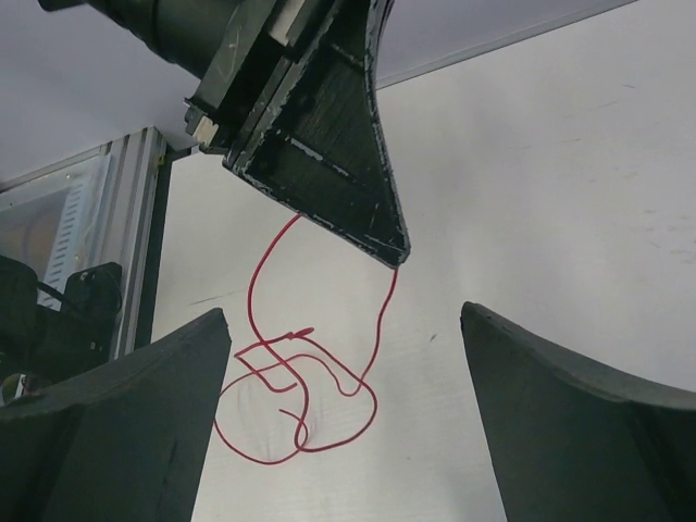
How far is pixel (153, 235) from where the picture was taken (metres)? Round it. 0.49 m
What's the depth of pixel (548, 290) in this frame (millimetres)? 318 mm
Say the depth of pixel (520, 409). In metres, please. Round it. 0.10 m
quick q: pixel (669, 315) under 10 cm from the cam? no
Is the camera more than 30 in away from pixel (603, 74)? no
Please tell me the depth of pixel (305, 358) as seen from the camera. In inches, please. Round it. 14 in
